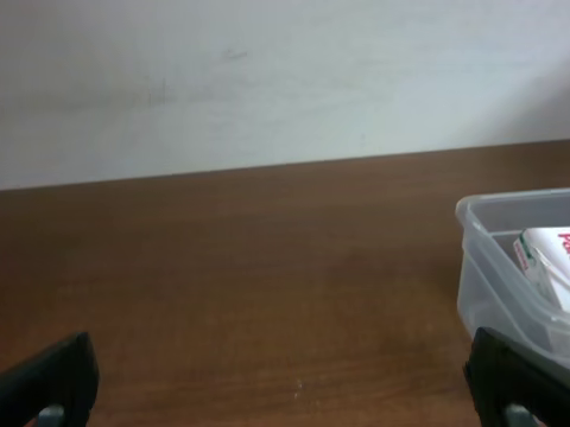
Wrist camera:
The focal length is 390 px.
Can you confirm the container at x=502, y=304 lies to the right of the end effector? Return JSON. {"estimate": true}
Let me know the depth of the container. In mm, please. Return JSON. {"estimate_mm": 233}
